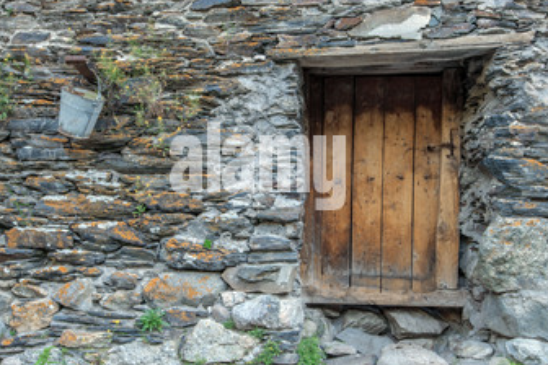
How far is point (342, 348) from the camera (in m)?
2.572
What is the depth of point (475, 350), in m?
2.428
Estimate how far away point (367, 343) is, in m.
2.719
